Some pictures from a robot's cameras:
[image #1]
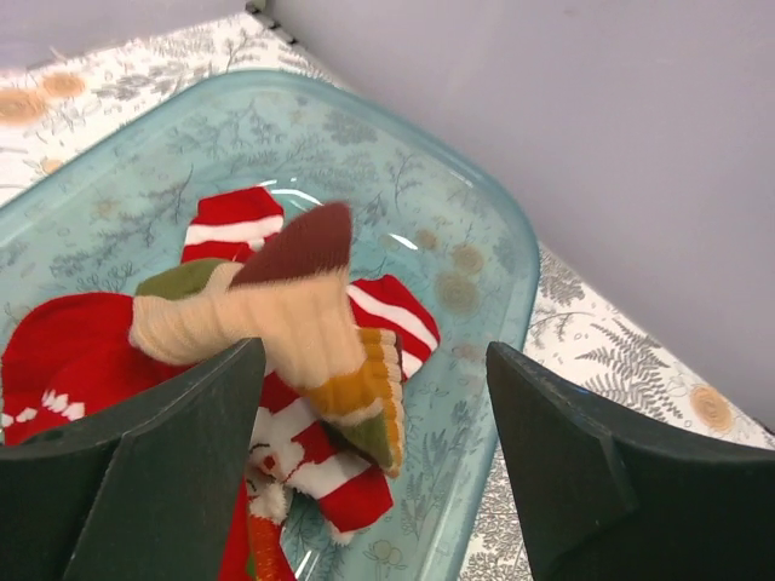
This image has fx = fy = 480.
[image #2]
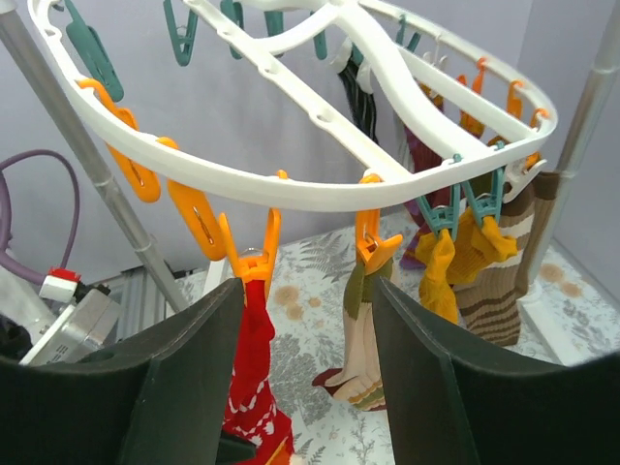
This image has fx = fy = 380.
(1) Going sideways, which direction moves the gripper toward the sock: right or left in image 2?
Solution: right
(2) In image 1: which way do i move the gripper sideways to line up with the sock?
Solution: left
